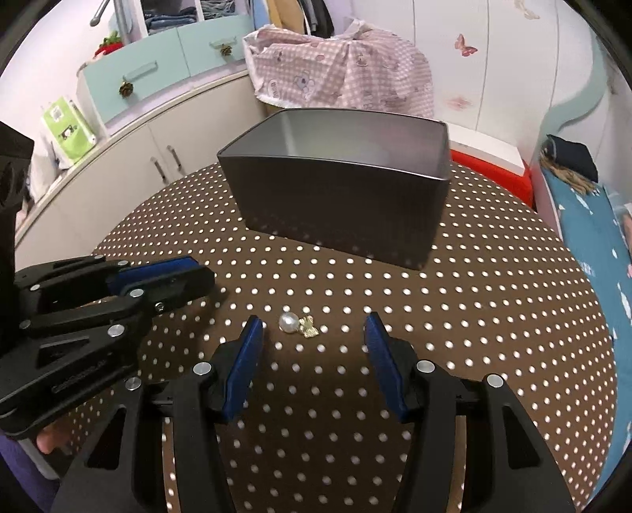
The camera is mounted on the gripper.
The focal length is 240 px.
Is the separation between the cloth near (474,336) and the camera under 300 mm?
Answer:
yes
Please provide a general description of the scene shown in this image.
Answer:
Black gripper jaws with blue pads extend over a round table on which a dark, open container and a small piece of jewellery with a pearl-like bead rest. Behind the table are pale cabinets with light blue drawers, a pink checked fabric item, and a white panelled wall. A bed with blue bedding is visible on the right.
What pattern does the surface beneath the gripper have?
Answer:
White polka dots on brown
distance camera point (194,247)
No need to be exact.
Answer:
approx. 192 mm
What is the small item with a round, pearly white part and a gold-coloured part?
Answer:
It appears to be a small piece of jewellery, such as an earring.
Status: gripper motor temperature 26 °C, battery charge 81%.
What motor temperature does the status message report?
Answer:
The reported gripper motor temperature is 26 °C.
